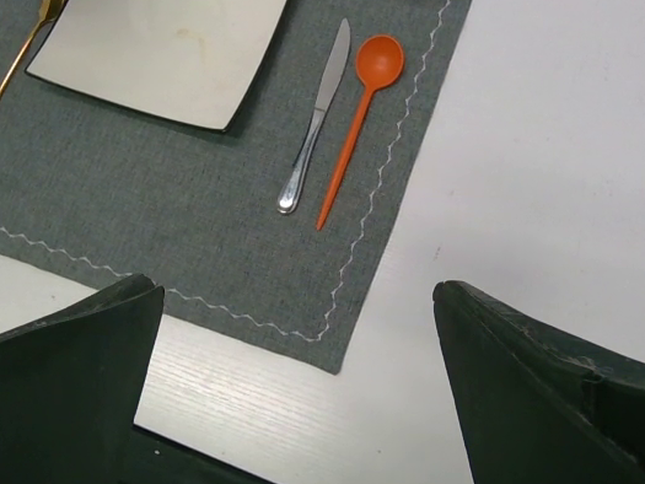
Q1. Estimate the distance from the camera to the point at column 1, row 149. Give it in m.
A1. 0.442 m.

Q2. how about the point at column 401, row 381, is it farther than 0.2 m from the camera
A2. Yes.

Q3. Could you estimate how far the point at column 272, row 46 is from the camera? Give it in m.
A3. 0.431 m.

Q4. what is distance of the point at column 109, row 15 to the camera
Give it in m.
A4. 0.444 m.

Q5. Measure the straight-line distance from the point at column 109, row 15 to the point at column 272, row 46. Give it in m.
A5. 0.163 m.

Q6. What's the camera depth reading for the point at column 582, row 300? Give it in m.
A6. 0.375 m.

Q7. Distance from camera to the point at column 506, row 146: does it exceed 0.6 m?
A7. No.

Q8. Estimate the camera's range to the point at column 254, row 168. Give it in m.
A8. 0.415 m.

